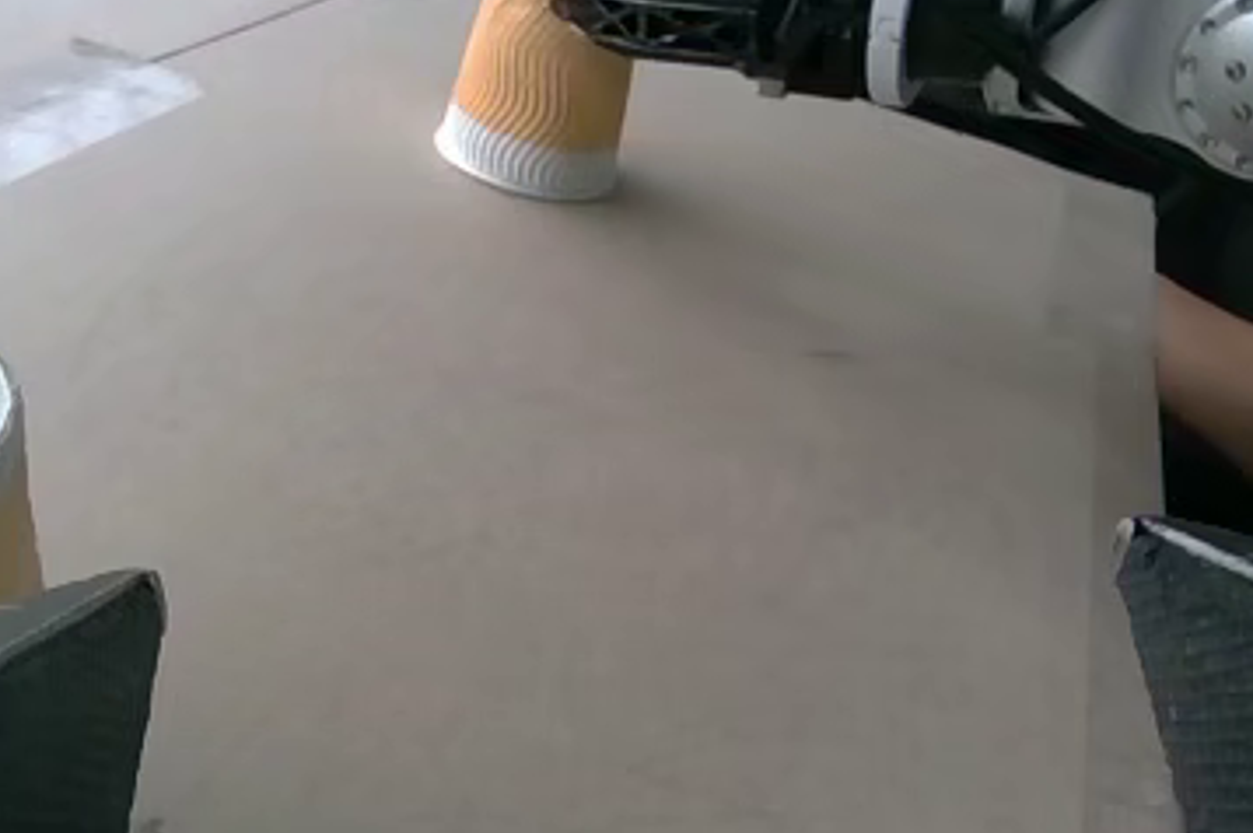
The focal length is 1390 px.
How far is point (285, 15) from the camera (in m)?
0.59
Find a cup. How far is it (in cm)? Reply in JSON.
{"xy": [533, 124], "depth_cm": 48.7}
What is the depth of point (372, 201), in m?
0.47
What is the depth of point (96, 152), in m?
0.45
